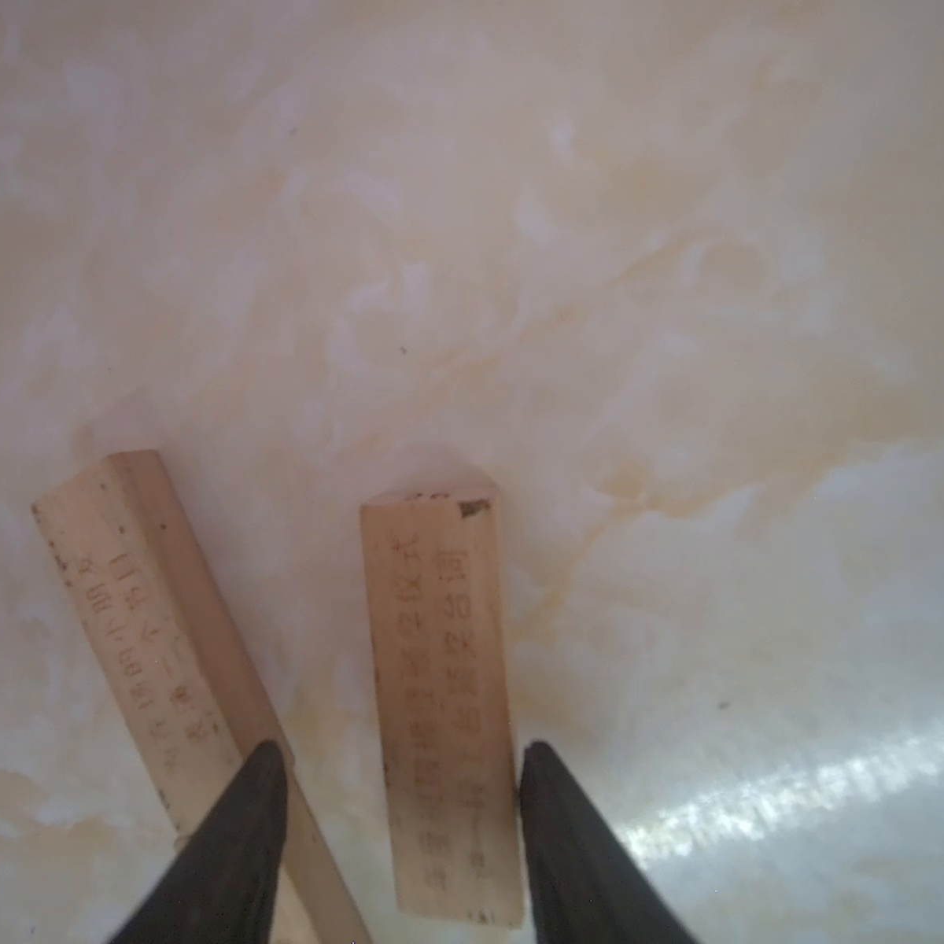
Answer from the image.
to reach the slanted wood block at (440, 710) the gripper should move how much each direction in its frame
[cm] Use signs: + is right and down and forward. 0.6, -1.4, 0.0
